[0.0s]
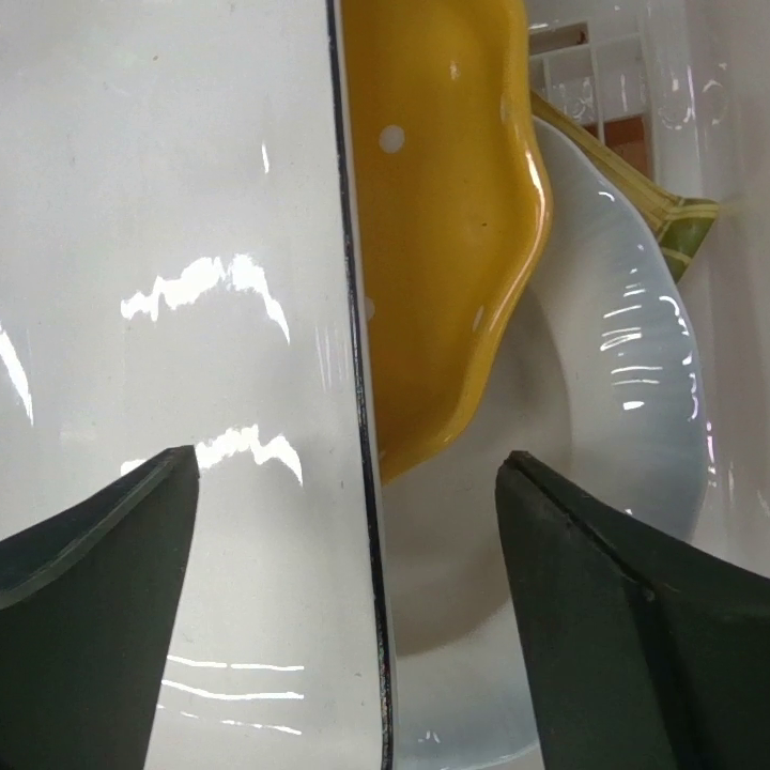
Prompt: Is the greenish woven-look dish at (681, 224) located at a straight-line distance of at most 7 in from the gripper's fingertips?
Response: yep

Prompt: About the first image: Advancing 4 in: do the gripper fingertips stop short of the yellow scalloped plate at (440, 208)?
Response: nope

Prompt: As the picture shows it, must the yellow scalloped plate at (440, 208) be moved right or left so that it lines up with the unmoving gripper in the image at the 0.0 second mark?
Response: left

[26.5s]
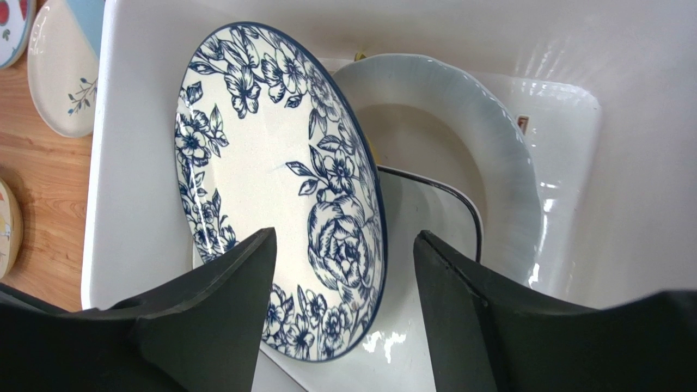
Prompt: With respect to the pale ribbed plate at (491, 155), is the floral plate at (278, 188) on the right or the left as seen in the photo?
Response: left

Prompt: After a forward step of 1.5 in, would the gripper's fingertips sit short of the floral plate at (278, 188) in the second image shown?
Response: yep

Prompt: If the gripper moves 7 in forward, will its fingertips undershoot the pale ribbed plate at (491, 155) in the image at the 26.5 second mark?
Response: nope

